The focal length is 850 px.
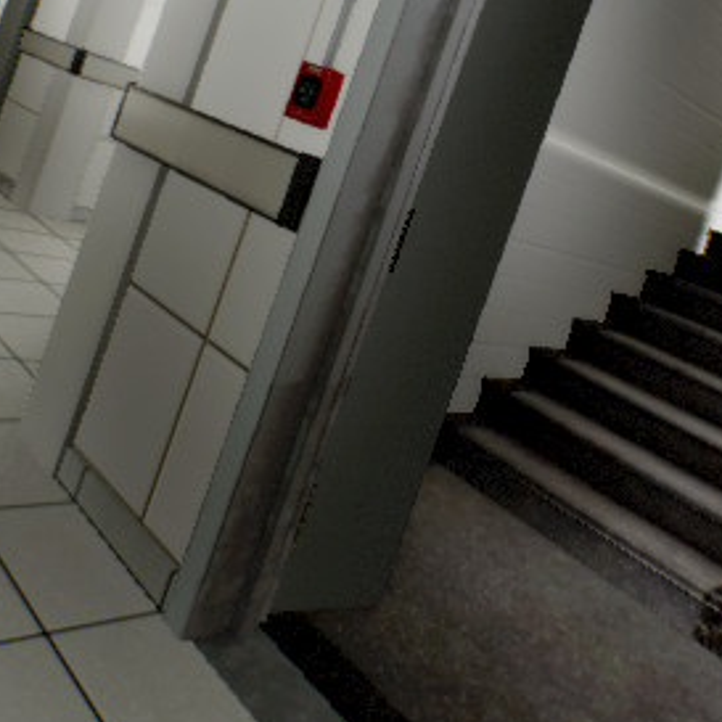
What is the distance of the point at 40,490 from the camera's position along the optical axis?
8.47 feet

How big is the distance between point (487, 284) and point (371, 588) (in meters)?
0.90

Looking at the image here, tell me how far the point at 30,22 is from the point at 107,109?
1.09m

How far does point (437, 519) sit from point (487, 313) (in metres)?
1.02

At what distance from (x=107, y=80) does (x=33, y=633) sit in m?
4.42

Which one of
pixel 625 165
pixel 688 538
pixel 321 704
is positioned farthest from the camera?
pixel 625 165

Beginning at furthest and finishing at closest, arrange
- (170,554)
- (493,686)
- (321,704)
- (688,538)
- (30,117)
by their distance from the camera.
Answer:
(30,117) → (688,538) → (493,686) → (170,554) → (321,704)

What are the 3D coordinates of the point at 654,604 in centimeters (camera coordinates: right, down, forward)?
(104, 81, 318)

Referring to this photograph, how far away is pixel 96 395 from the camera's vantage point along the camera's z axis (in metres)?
2.59

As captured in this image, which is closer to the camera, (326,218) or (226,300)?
(326,218)

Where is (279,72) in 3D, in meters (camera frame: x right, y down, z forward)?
(-0.22, -0.76, 2.12)

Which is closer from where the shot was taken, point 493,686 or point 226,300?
point 226,300

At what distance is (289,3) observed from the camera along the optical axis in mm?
2110

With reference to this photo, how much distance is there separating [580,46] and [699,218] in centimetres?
184

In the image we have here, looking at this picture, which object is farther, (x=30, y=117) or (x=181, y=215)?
(x=30, y=117)

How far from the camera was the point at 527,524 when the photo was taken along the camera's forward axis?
353 centimetres

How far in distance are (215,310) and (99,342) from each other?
0.50 metres

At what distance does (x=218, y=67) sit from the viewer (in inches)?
90.9

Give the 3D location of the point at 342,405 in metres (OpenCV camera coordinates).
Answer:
(-0.04, 0.09, 2.24)

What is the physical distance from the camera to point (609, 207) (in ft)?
13.9

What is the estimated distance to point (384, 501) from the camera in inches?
96.3

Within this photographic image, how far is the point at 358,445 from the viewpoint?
2316 mm

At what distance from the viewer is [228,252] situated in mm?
2210
